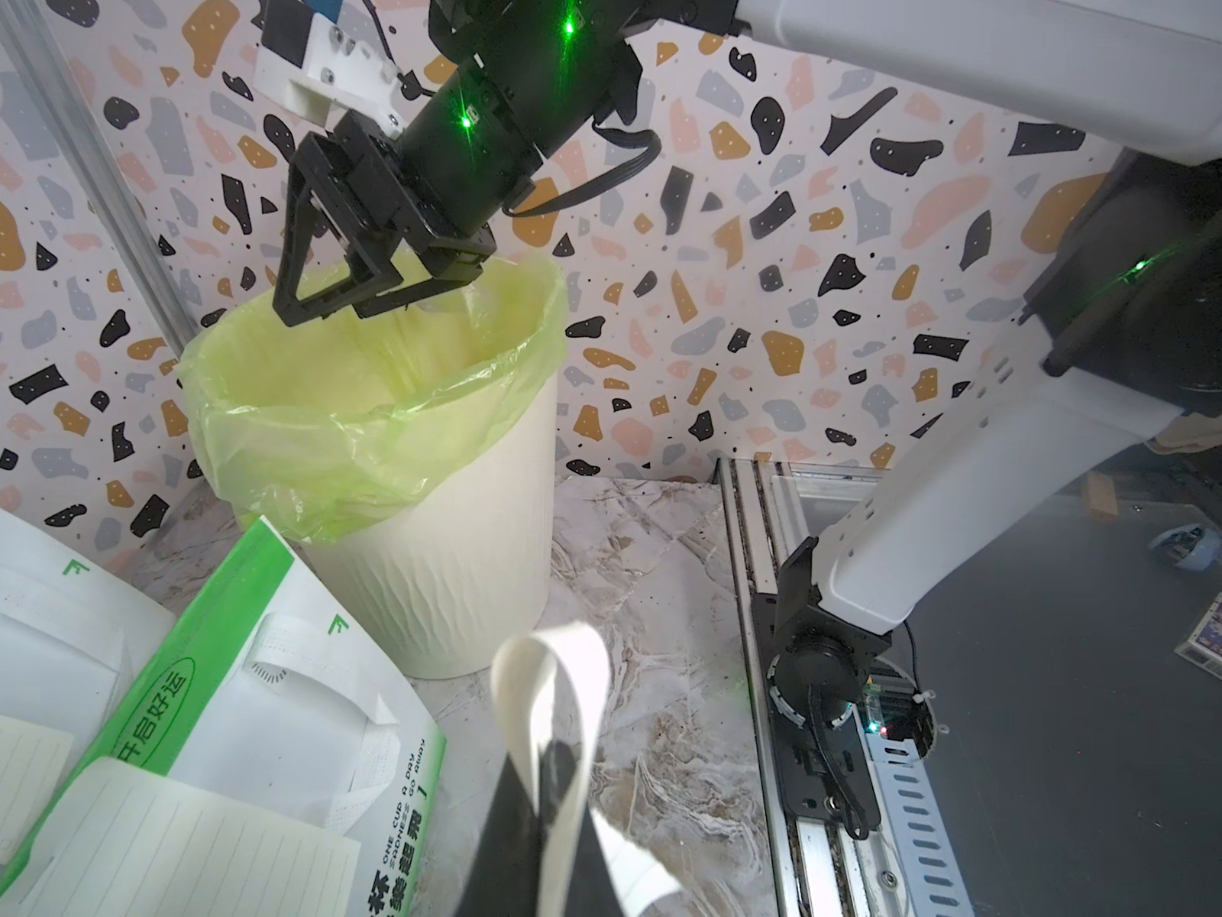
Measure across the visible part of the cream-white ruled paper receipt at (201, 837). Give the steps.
True size ~ 12.4 cm
Edges: (35, 837), (344, 837)
Apparent size = 344 - 35 = 309 px
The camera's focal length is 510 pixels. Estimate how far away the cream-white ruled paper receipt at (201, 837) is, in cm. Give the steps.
Distance = focal length * true size / apparent size = 510 * 12.4 / 309 = 20.5 cm
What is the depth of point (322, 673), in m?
0.278
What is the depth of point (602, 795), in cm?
42.3
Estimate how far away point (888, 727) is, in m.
0.452
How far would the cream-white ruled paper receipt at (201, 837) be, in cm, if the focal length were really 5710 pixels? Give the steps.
Distance = focal length * true size / apparent size = 5710 * 12.4 / 309 = 229.1 cm
